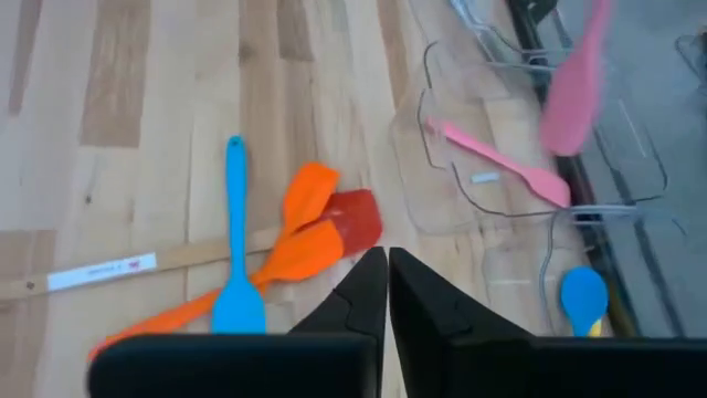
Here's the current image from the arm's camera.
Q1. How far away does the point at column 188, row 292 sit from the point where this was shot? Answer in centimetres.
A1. about 29.4 cm

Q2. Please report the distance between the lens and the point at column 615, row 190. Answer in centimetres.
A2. about 45.3 cm

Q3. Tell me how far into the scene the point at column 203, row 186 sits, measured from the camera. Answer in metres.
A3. about 0.327 m

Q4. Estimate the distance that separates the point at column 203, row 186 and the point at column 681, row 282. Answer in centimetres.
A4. about 54.0 cm

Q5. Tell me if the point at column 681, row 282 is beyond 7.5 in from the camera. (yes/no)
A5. yes

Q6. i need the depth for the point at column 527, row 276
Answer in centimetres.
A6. about 39.9 cm

